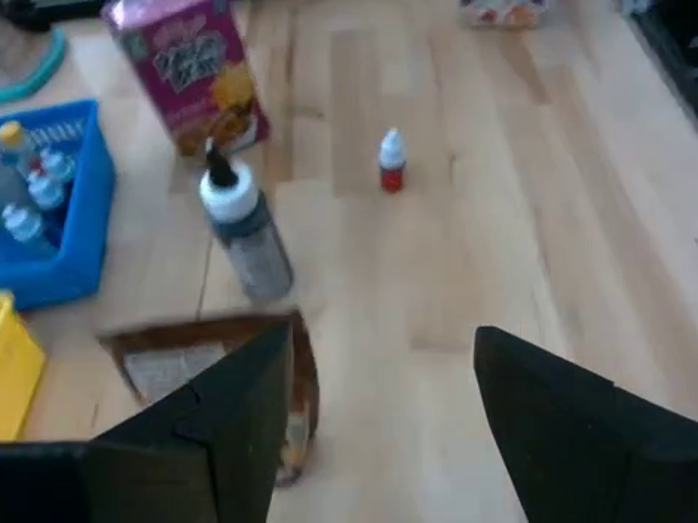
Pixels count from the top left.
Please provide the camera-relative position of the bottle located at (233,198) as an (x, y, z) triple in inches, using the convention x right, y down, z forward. (-2.1, -1.2, 9.4)
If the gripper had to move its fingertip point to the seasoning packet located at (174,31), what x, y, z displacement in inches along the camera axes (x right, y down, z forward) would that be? (-4.5, -6.4, 7.5)
